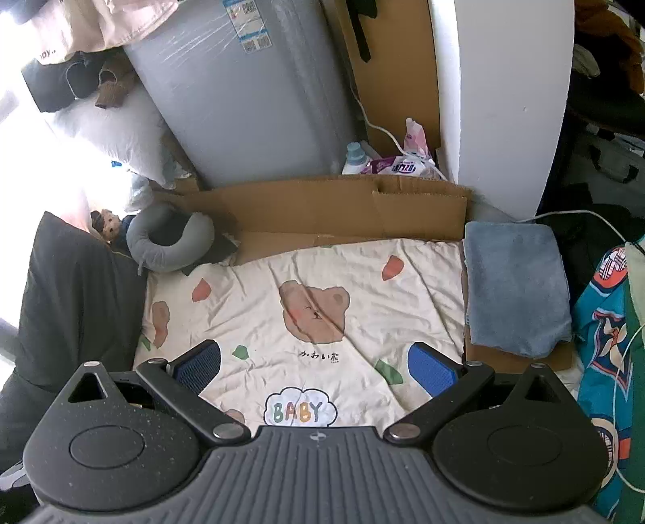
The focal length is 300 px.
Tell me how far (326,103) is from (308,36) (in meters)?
0.192

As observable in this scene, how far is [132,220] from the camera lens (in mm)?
884

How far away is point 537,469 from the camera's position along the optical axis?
0.131 feet

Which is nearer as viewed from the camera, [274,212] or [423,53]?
[423,53]

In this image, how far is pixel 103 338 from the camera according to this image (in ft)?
2.477

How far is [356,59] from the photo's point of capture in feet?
2.291

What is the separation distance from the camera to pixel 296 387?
715 mm

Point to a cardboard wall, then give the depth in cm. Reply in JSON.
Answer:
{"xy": [323, 206], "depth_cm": 84.9}

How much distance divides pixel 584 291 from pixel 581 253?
0.160 m

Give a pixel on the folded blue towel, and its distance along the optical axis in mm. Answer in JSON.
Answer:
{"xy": [514, 288], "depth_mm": 557}

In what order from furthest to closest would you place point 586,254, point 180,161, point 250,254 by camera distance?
point 250,254 → point 180,161 → point 586,254

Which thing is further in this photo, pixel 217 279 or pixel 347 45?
pixel 217 279

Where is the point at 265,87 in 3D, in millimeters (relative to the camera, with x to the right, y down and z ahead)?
(-142, -443, 601)

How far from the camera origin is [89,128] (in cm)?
63.9

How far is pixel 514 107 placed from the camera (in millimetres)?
439

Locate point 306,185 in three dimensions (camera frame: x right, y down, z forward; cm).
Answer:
(-5.2, -24.8, 80.1)

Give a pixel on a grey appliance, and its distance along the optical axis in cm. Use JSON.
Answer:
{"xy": [250, 101], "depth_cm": 63.9}

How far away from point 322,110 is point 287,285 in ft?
1.611

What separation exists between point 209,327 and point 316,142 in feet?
1.980

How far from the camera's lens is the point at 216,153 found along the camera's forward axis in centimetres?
80.4
